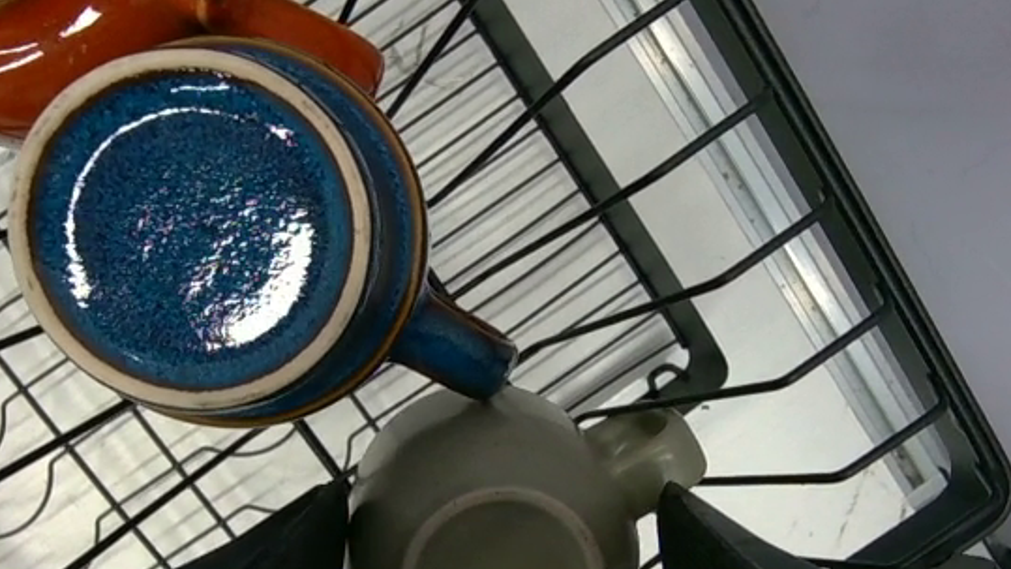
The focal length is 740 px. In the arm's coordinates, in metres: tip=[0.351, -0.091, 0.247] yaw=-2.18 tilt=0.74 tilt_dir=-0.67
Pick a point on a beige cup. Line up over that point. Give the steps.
Beige cup: pixel (496, 549)
Going straight down, the gripper lands at: (493, 456)
Gap right in the image ~ -0.001 m
Gap up in the image ~ -0.009 m
Image right, in the arm's axes = (cos(yaw), sin(yaw)) = (cos(-2.18), sin(-2.18)) = (-0.572, -0.820)
Image up, in the arm's axes = (-sin(yaw), cos(yaw)) = (0.820, -0.572)
Move = gap right * image right + gap up * image up = -0.001 * (-0.572, -0.820) + (-0.009) * (0.820, -0.572) = (-0.007, 0.006) m
Target = tip + move = (0.351, -0.091) + (-0.007, 0.006) = (0.344, -0.085) m
Length of the move = sqrt((-0.007)**2 + 0.006**2) = 0.009 m
Already lined up (within 0.02 m)? 0.009 < 0.02, so yes
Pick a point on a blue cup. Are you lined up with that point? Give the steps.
Blue cup: pixel (220, 216)
Going straight down, the gripper lands at: (493, 456)
Gap right in the image ~ -0.040 m
Gap up in the image ~ 0.044 m
Image right, in the arm's axes = (cos(yaw), sin(yaw)) = (cos(-2.18), sin(-2.18)) = (-0.572, -0.820)
Image up, in the arm's axes = (-sin(yaw), cos(yaw)) = (0.820, -0.572)
Move = gap right * image right + gap up * image up = -0.040 * (-0.572, -0.820) + 0.044 * (0.820, -0.572) = (0.059, 0.008) m
Target = tip + move = (0.351, -0.091) + (0.059, 0.008) = (0.410, -0.083) m
Length of the move = sqrt(0.059**2 + 0.008**2) = 0.060 m
Lined up (within 0.02 m)? 0.060 >= 0.02, so no
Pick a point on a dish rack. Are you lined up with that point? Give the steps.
Dish rack: pixel (646, 205)
Going straight down, the gripper lands at: (493, 456)
Gap right in the image ~ 0.087 m
Gap up in the image ~ 0.068 m
Image right, in the arm's axes = (cos(yaw), sin(yaw)) = (cos(-2.18), sin(-2.18)) = (-0.572, -0.820)
Image up, in the arm's axes = (-sin(yaw), cos(yaw)) = (0.820, -0.572)
Move = gap right * image right + gap up * image up = 0.087 * (-0.572, -0.820) + 0.068 * (0.820, -0.572) = (0.006, -0.110) m
Target = tip + move = (0.351, -0.091) + (0.006, -0.110) = (0.357, -0.201) m
Length of the move = sqrt(0.006**2 + (-0.110)**2) = 0.110 m
Lined up (within 0.02 m)? 0.110 >= 0.02, so no
